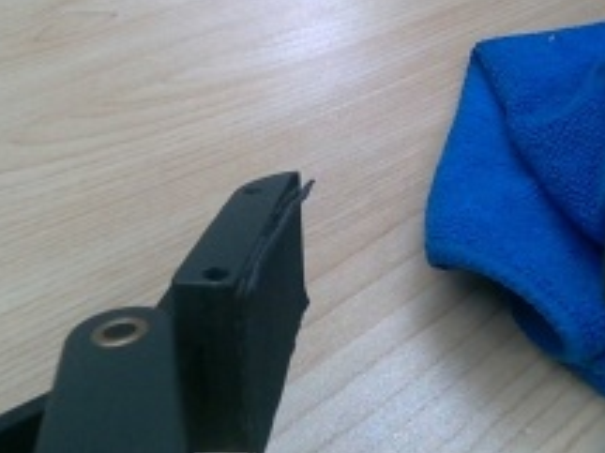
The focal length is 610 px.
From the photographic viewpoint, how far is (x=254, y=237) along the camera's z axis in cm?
8.2

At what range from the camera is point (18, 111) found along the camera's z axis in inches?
8.68

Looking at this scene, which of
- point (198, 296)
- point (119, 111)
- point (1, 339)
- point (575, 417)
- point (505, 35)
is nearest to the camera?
point (198, 296)

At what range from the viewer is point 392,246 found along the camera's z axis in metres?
0.18

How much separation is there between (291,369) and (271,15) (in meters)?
0.15

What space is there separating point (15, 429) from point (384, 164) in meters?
0.15

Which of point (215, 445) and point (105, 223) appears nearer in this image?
point (215, 445)

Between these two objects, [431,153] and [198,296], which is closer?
[198,296]

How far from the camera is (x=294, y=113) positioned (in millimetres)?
215

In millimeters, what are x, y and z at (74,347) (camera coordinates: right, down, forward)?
(-24, 13, 71)

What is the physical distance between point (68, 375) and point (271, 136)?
15.0 centimetres

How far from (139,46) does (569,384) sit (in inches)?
7.62

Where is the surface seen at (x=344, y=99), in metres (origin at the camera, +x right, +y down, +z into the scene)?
(0.016, -0.046, 0.219)

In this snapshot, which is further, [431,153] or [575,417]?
[431,153]

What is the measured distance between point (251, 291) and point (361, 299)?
99 millimetres

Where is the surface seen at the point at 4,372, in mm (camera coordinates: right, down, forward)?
(-72, 35, 163)

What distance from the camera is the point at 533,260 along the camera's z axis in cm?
14.6

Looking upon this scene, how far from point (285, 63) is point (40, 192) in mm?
95

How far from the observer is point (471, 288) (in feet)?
0.56

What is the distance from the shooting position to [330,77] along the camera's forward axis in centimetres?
22.7

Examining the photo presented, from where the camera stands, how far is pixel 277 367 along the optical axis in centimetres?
8.7

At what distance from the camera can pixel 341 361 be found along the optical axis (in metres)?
0.16

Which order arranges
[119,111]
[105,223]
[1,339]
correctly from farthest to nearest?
[119,111] → [105,223] → [1,339]
